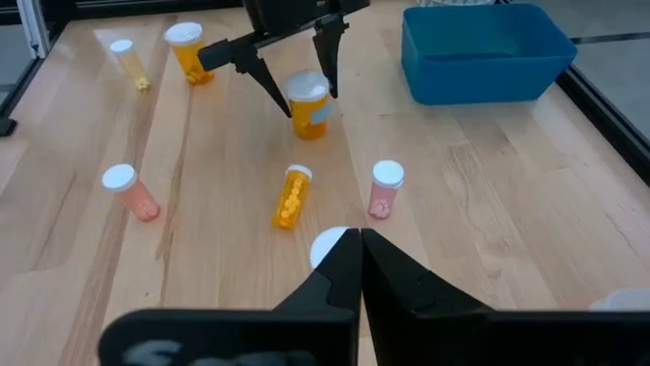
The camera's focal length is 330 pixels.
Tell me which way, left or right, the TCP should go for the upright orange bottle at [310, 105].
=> Left
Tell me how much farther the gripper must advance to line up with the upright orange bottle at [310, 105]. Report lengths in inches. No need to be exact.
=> 10 in
